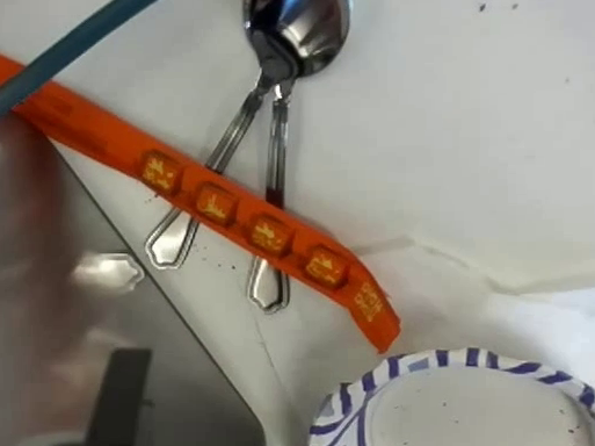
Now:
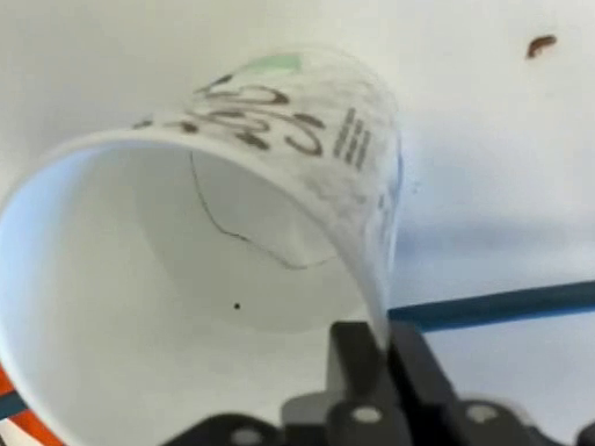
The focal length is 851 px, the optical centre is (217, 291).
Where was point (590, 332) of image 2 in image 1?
out of view
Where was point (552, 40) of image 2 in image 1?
out of view
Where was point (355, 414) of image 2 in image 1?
on the gripper
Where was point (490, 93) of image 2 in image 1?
out of view
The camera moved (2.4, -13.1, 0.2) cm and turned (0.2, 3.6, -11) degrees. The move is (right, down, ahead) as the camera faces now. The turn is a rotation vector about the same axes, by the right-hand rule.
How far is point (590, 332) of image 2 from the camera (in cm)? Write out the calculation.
Match in image 1: out of view, so can't triangulate
Estimated depth ~ 26.0 cm
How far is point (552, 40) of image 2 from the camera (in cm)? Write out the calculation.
Match in image 1: out of view, so can't triangulate
Estimated depth ~ 22.6 cm
